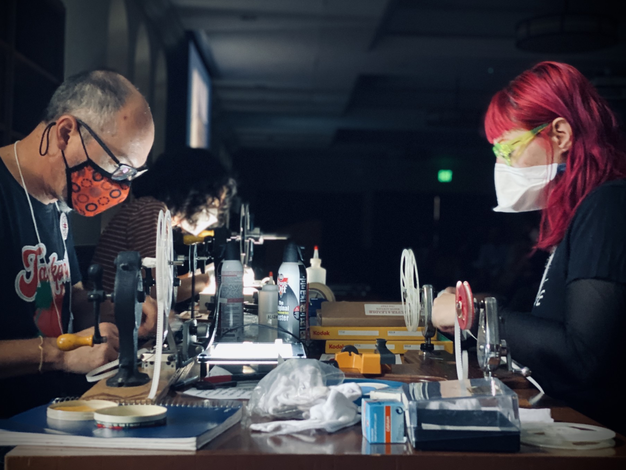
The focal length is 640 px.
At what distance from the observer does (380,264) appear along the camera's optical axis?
13067mm

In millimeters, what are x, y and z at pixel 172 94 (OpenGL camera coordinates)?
(-1198, 1192, -5377)

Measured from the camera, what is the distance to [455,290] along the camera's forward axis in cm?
153

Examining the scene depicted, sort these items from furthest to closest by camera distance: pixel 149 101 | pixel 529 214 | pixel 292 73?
pixel 529 214, pixel 292 73, pixel 149 101

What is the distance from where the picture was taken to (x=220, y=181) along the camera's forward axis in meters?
3.21

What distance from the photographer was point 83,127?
181cm

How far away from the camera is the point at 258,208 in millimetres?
13218

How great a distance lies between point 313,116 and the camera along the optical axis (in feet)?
33.2

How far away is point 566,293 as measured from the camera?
1.32m

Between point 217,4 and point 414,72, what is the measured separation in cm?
299

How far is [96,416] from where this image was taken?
100 centimetres

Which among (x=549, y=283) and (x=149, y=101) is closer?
(x=549, y=283)

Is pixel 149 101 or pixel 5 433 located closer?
pixel 5 433

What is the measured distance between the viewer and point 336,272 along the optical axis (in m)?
11.8

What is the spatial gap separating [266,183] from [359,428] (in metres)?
12.6

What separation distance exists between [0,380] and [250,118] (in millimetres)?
9150

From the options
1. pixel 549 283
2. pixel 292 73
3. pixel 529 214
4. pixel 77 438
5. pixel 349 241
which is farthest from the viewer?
pixel 349 241

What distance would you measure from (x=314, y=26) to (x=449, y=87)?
12.9ft

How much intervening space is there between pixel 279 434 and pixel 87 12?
3148mm

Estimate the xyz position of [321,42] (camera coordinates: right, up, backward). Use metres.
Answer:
(0.08, 1.87, -6.17)

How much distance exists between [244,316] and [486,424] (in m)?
1.15

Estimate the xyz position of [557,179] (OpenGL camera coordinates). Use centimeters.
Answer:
(58, 13, -151)

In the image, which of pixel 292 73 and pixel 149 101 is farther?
pixel 292 73
